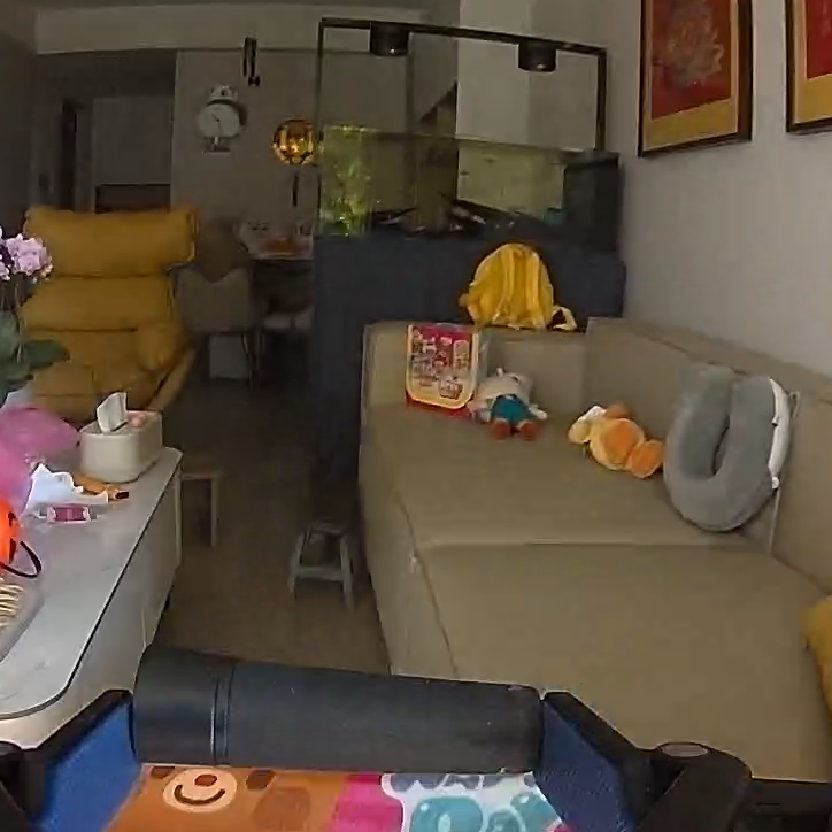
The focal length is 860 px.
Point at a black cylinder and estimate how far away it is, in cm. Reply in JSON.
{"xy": [203, 710], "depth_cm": 12.6}
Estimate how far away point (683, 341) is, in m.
1.832
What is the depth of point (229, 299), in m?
4.158
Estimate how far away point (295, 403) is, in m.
3.942
